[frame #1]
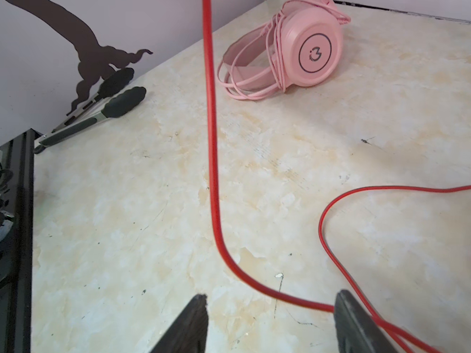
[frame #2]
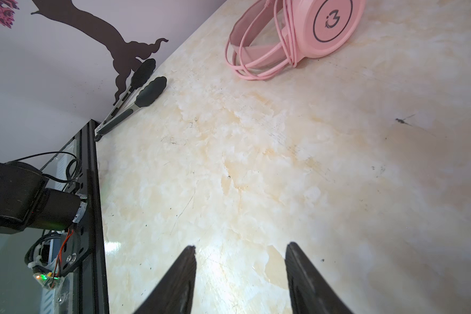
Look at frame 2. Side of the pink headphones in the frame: right.
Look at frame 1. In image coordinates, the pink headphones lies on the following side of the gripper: right.
